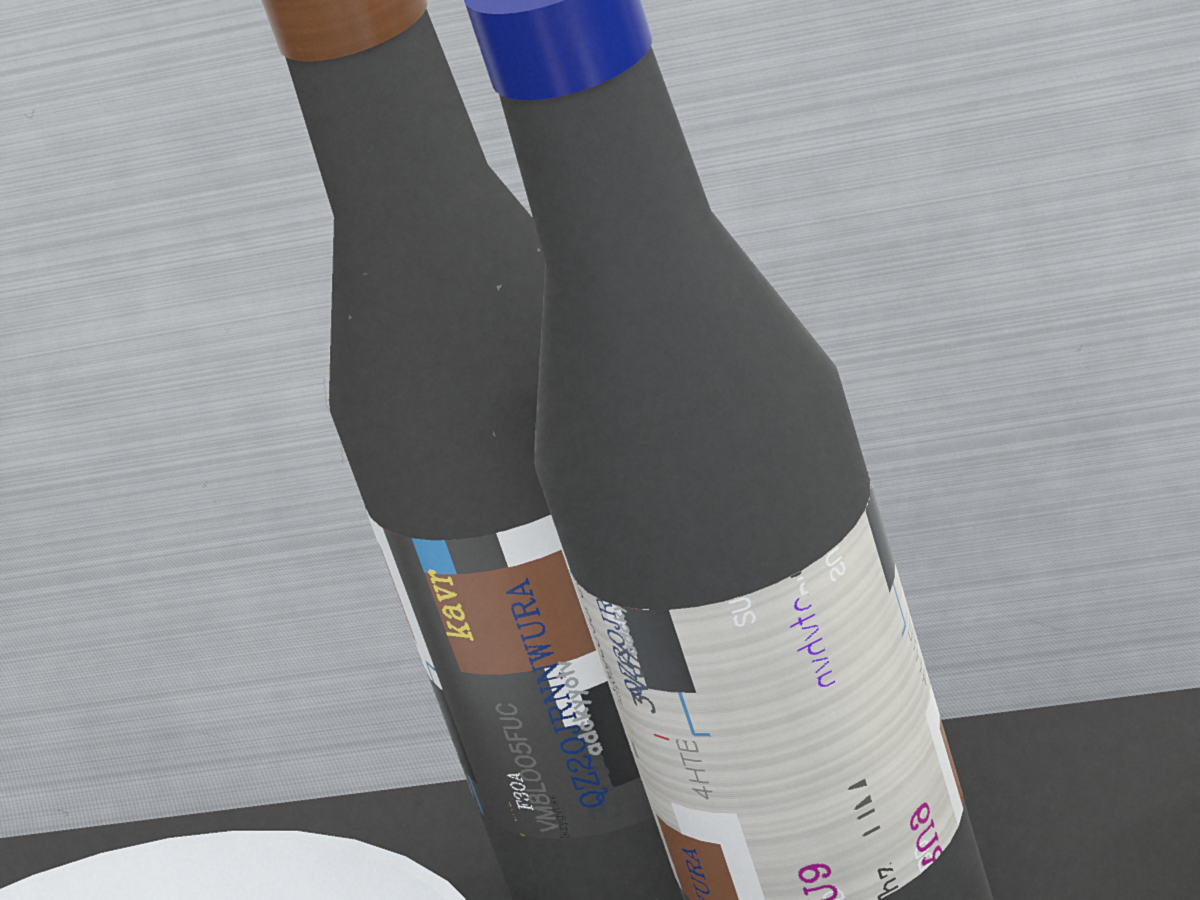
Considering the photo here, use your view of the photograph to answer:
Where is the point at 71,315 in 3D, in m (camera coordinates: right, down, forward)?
(-0.172, -0.044, 1.186)

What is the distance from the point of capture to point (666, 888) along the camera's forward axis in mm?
759

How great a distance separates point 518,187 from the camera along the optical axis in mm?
1129

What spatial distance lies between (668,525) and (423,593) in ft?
0.284

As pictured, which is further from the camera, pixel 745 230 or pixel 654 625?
pixel 745 230

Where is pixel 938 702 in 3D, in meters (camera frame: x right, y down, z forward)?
(0.112, 0.084, 1.202)

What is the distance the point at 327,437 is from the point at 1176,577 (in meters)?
0.279

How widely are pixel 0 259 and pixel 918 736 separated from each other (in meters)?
0.554

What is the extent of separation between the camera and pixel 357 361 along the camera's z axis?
712 millimetres

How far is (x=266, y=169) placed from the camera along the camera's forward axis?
1.142m

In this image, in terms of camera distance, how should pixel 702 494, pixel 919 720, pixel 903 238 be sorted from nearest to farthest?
pixel 702 494 < pixel 919 720 < pixel 903 238

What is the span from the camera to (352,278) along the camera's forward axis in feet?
2.323

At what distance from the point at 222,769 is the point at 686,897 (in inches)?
22.46

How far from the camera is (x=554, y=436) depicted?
672 mm

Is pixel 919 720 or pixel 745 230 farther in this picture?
pixel 745 230

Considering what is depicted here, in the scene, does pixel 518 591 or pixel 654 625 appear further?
pixel 518 591

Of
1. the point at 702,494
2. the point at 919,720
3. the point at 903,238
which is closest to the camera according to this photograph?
the point at 702,494

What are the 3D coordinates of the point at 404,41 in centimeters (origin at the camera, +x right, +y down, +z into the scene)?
(-3.7, -7.7, 68.7)

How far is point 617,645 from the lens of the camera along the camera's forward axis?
687mm

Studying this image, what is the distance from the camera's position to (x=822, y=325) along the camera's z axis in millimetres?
1134

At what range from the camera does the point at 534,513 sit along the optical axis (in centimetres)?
71.5

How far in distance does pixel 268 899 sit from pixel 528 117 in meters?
0.202

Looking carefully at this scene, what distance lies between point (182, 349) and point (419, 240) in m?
0.496
